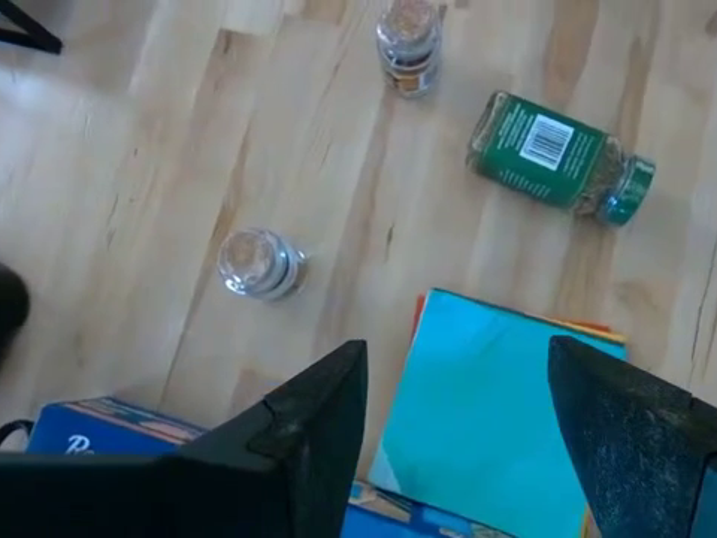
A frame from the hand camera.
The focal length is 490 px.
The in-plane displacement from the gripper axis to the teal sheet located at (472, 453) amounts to 29 millimetres right and 147 millimetres down.
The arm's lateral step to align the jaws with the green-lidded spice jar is 68 millimetres right.
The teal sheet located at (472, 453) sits 206 millimetres from the gripper's fingertips.
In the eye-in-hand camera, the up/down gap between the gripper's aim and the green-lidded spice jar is 25 millimetres up.
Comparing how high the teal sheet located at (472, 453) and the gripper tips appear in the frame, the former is lower.
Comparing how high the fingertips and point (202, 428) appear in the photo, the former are higher.
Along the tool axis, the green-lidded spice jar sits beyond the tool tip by 198 millimetres.
